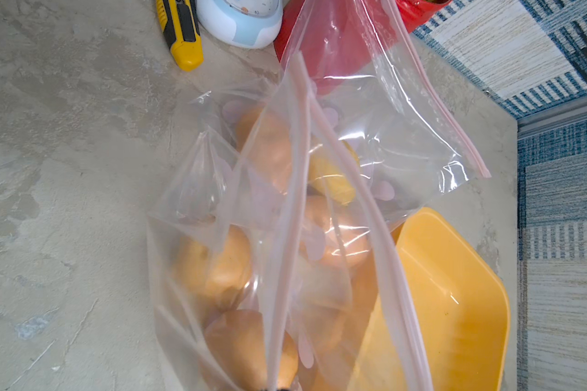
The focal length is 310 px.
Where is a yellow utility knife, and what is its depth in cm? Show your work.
Location: (177, 12)
Edge pixels: (159, 20), (196, 14)
Size in the image = √((196 − 159)² + (20 − 14)²) = 37 px
True size ≈ 3.5 cm
Distance from the camera = focal length × true size ÷ size in the image = 310 × 3.5 ÷ 37 = 29.3 cm
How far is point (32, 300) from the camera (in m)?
0.232
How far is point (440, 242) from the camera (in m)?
0.397
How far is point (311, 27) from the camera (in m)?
0.303
